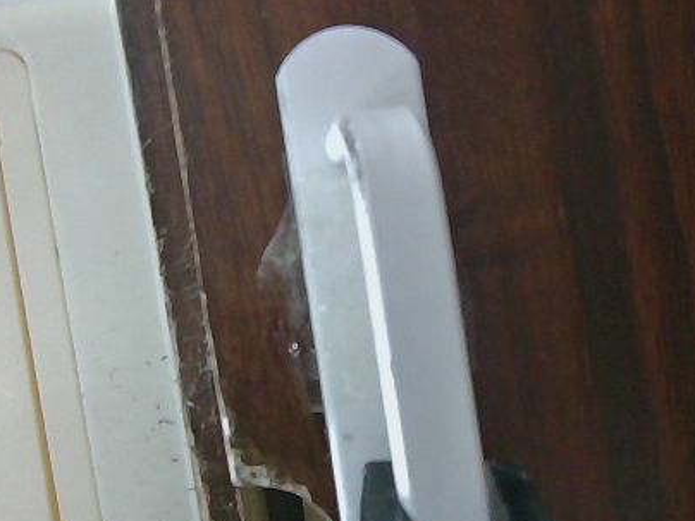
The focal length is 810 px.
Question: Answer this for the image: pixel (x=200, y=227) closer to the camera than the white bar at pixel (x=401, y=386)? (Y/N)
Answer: N

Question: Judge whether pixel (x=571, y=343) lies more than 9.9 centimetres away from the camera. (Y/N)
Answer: Y

